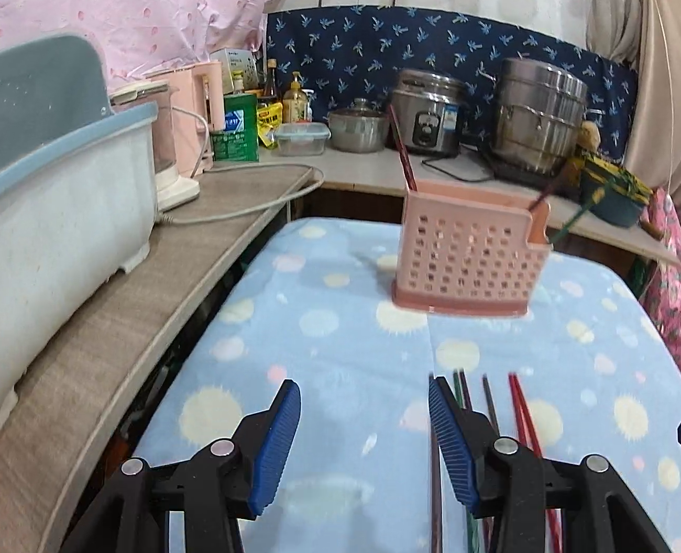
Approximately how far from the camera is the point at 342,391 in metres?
0.288

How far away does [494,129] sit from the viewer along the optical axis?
0.804m

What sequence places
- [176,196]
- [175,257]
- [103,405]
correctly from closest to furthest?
[103,405], [175,257], [176,196]

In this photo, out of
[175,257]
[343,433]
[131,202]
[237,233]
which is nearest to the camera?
[343,433]

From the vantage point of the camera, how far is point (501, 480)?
0.196 feet

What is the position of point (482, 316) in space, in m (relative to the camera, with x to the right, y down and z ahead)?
(0.178, 0.048, 0.376)

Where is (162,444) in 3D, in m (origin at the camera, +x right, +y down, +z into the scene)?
(-0.164, 0.146, 0.229)

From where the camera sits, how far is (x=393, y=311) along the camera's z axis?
0.382 m

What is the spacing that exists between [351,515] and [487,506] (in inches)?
7.34

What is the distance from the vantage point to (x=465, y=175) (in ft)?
2.541

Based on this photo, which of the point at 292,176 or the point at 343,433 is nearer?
the point at 343,433

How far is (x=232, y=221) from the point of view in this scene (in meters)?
0.439

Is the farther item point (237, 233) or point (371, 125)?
point (371, 125)

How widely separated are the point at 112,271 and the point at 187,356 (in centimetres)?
13.4

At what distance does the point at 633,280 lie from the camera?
0.712m

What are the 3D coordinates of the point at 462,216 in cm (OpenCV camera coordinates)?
(12.5, -6.4, 31.3)

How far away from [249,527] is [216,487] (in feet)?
0.611

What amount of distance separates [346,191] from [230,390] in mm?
507

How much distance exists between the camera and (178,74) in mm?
482

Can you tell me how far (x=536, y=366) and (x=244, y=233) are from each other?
39.3 cm

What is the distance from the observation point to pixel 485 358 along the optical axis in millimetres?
318

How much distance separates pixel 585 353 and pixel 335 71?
119.0cm
